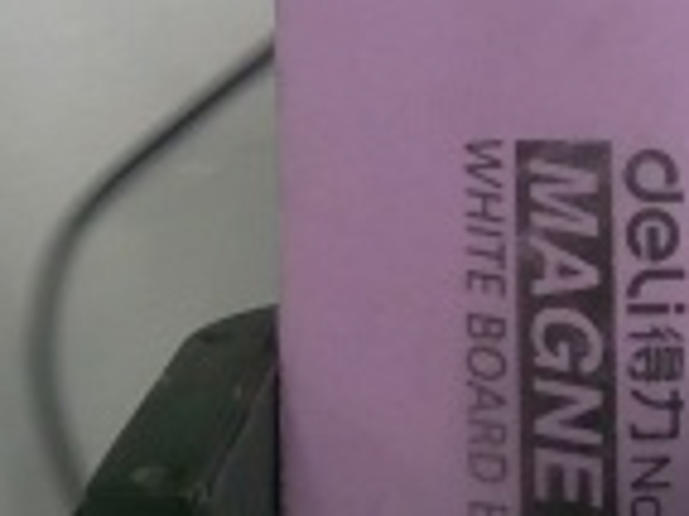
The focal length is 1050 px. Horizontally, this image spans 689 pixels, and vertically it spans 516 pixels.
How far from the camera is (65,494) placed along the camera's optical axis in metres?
0.179

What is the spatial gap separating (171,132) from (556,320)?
5.58 inches

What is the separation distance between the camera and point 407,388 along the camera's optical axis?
91mm

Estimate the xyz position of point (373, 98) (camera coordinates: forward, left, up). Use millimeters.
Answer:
(94, -3, 14)

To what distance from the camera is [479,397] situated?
0.297 feet

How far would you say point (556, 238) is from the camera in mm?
92

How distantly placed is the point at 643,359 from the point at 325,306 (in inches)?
1.12

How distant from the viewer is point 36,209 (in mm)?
202

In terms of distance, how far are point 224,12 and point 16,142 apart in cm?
5.7

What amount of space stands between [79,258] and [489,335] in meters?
0.125

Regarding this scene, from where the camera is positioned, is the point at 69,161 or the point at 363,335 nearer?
the point at 363,335

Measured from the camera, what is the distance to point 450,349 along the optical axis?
9.1 cm

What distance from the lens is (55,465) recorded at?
181 millimetres

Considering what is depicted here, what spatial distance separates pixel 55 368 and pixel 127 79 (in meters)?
0.065

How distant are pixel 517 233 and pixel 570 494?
0.077 ft

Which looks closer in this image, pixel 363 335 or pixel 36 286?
pixel 363 335

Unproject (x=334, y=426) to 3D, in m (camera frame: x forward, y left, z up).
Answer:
(0.091, 0.001, -0.015)

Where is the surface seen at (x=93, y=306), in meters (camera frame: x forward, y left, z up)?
(0.196, 0.045, -0.009)

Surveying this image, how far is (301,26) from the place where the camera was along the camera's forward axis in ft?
0.311

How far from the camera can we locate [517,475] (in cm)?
9.0
